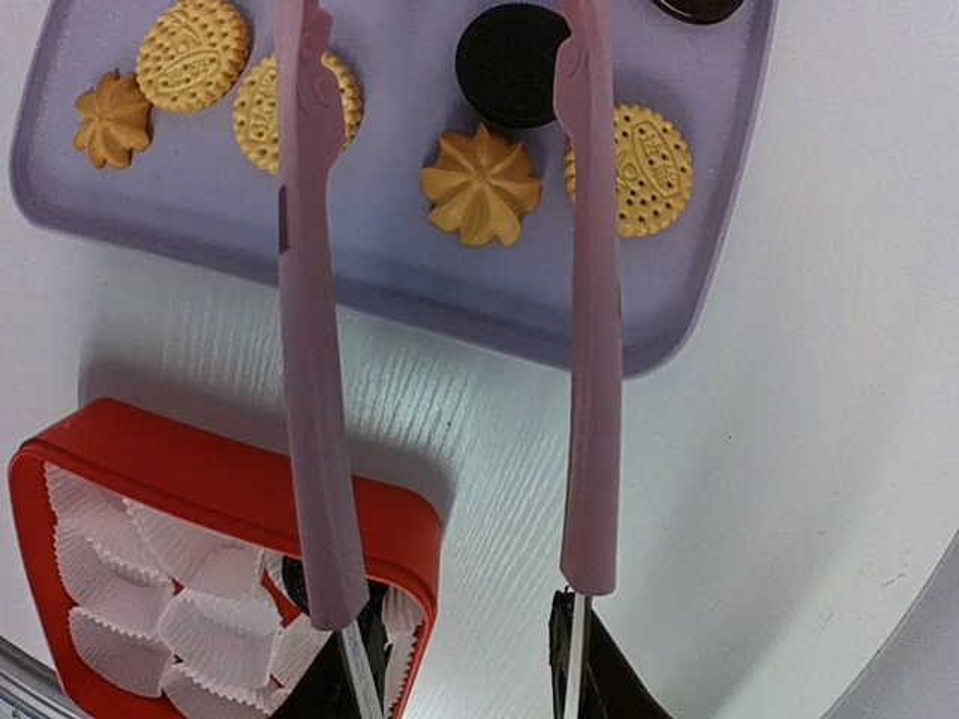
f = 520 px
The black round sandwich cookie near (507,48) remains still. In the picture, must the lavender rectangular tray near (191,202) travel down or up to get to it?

Up

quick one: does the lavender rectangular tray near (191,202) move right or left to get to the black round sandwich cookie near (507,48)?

Right

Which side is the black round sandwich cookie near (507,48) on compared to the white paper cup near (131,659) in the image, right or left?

Right

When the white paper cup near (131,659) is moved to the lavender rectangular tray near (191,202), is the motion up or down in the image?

Up

